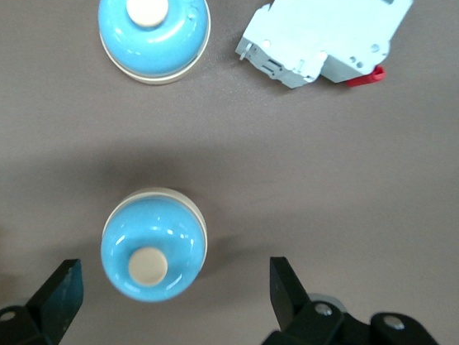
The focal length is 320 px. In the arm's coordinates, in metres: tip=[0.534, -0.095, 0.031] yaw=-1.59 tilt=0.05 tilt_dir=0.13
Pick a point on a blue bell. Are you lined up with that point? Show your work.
Blue bell: at (154, 244)
Where the gripper would land: (176, 261)
Error right in the image ≈ -0.010 m
Error up in the image ≈ 0.010 m
Image right, in the arm's axes = (cos(yaw), sin(yaw)) = (cos(-1.59), sin(-1.59)) = (-0.019, -1.000)
Image up, in the arm's axes = (-sin(yaw), cos(yaw)) = (1.000, -0.019)
Move = error right × image right + error up × image up = -0.010 × (-0.019, -1.000) + 0.010 × (1.000, -0.019) = (0.010, 0.010) m
Target = tip + move = (0.534, -0.095) + (0.010, 0.010) = (0.544, -0.085) m
Length of the move = √(0.010² + 0.010²) = 0.014 m
Lined up (within 0.02 m)? 0.014 < 0.02, so yes
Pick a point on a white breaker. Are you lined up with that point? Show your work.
White breaker: at (328, 17)
Where the gripper would land: (176, 261)
Error right in the image ≈ 0.079 m
Error up in the image ≈ 0.123 m
Image right, in the arm's axes = (cos(yaw), sin(yaw)) = (cos(-1.59), sin(-1.59)) = (-0.019, -1.000)
Image up, in the arm's axes = (-sin(yaw), cos(yaw)) = (1.000, -0.019)
Move = error right × image right + error up × image up = 0.079 × (-0.019, -1.000) + 0.123 × (1.000, -0.019) = (0.121, -0.081) m
Target = tip + move = (0.534, -0.095) + (0.121, -0.081) = (0.655, -0.176) m
Length of the move = √(0.121² + (-0.081)²) = 0.146 m
Lined up (within 0.02 m)? 0.146 ≥ 0.02, so no
